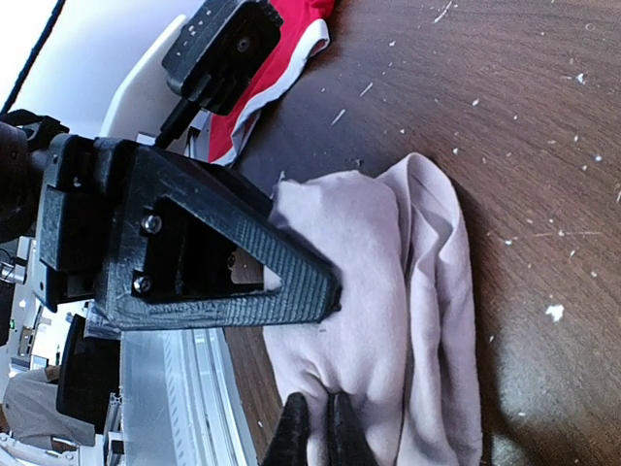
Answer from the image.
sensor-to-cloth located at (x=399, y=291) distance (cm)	8.8
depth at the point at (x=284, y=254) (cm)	9.3
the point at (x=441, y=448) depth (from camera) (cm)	6.9
